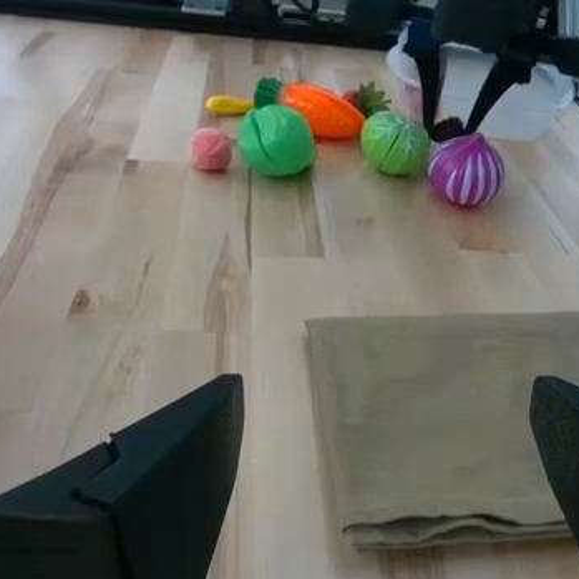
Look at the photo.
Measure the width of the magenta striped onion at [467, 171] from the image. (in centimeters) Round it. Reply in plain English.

To fit around the magenta striped onion at [467, 171], the fingers should spread 5 cm.

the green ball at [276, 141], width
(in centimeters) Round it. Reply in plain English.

The green ball at [276, 141] is approximately 5 cm in width.

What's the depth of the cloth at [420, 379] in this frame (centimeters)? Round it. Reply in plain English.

The estimated depth of the cloth at [420, 379] from the camera is 25 cm.

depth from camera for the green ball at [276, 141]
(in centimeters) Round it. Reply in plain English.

Along the camera's viewing axis, the green ball at [276, 141] is 35 cm out.

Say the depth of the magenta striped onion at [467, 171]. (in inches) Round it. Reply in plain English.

The magenta striped onion at [467, 171] has a depth from the camera of 14 in.

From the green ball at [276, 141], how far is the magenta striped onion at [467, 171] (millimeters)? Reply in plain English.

The direct distance between the green ball at [276, 141] and the magenta striped onion at [467, 171] works out to 128 mm.

